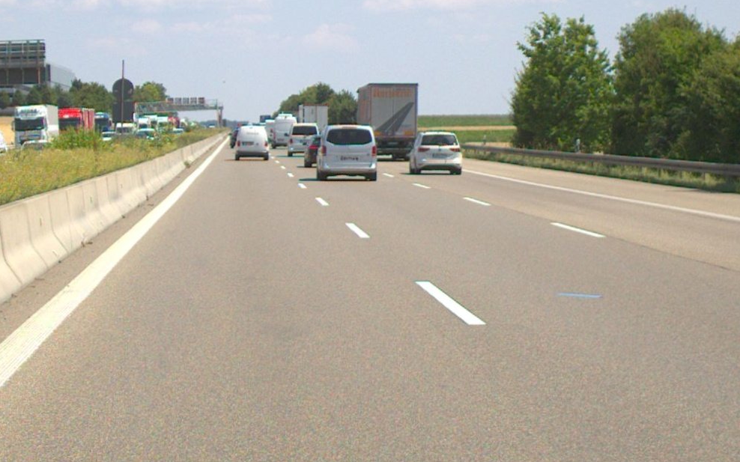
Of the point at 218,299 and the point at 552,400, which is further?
the point at 218,299

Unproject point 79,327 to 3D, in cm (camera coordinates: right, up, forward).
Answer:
(-229, -75, 2009)

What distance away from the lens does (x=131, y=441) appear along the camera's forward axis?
42.6ft

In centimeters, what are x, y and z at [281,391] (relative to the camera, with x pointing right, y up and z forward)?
(-54, -96, 1554)

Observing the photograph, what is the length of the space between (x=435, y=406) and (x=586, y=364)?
2950 mm

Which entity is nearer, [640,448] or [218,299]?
[640,448]

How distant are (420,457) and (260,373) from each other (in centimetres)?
436

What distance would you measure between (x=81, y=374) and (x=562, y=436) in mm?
4263

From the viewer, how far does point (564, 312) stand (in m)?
22.5

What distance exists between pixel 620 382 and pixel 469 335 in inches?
152

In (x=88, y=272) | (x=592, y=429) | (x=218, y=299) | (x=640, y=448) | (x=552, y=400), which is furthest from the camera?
(x=88, y=272)

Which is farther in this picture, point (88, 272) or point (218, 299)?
point (88, 272)

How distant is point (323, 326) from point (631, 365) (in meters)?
3.72

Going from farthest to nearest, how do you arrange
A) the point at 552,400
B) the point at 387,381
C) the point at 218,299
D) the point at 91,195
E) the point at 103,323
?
the point at 91,195, the point at 218,299, the point at 103,323, the point at 387,381, the point at 552,400

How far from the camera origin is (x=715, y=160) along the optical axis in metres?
78.3

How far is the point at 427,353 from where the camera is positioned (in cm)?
1840

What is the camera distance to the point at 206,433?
13.4 m

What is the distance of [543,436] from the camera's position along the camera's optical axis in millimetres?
13241

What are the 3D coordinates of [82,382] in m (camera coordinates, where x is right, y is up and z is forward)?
(-1.77, -0.93, 15.82)

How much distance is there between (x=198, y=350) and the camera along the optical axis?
18.5 m

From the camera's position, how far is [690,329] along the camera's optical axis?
67.5 ft

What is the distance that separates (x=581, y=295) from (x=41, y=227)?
6.08m

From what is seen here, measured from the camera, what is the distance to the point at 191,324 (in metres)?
20.9
